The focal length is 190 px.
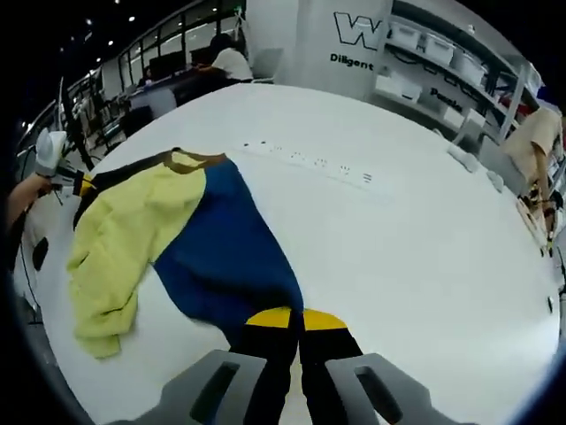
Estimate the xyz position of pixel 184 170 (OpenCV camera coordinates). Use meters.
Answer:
(-0.181, -0.085, 0.264)

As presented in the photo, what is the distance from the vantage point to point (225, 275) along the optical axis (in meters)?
0.155

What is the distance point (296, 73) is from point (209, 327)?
2.611 m

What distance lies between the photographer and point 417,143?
438mm

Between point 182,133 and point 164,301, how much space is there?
40.5 centimetres

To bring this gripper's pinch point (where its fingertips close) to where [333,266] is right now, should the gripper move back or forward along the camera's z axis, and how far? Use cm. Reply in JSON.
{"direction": "forward", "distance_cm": 6.5}

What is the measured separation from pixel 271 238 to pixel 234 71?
199.5 cm

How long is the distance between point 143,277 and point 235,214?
138 millimetres

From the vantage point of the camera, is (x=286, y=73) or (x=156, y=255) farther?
(x=286, y=73)

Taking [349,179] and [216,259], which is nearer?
[216,259]

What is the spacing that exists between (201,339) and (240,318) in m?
0.052

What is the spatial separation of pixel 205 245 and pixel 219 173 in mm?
122

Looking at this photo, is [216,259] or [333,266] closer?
[216,259]

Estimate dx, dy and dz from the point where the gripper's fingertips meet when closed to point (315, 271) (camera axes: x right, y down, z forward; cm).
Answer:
(1.1, -0.4, 6.1)

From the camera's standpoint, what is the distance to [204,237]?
18.9 centimetres

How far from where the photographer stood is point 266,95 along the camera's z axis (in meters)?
0.578

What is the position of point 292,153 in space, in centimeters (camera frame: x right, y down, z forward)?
(-0.2, -12.1, 31.6)

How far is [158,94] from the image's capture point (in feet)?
4.092

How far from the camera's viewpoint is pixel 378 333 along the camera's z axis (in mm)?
149

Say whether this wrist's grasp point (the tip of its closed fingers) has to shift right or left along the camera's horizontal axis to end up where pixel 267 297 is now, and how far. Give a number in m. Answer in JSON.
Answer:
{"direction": "left", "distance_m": 0.032}

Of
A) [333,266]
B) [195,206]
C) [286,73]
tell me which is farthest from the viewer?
[286,73]

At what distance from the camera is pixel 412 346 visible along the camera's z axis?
0.136 m

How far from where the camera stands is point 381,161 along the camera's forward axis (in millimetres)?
333

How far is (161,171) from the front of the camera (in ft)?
0.862

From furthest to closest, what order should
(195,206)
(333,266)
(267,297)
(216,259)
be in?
1. (195,206)
2. (333,266)
3. (216,259)
4. (267,297)

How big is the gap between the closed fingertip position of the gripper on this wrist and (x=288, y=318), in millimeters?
40

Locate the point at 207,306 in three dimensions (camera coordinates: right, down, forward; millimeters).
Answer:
(-76, 75, 141)
